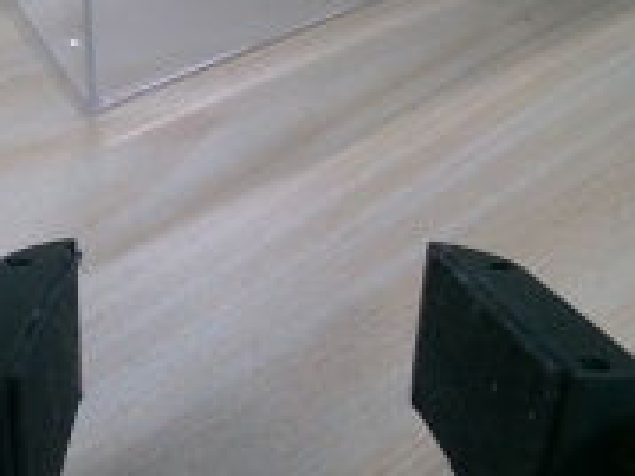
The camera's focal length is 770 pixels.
| distance camera to the surface at column 150, row 97 | 6.4 inches |
| depth to the surface at column 423, row 104 | 6.9 inches |
| 3D dist the surface at column 129, row 424 to the surface at column 516, row 406 | 2.6 inches |
| range to the surface at column 235, row 161 | 6.2 inches |
| closest between the surface at column 391, row 438 and the surface at column 516, row 406 | the surface at column 516, row 406 |
| the surface at column 129, row 424 depth from viewpoint | 4.8 inches |
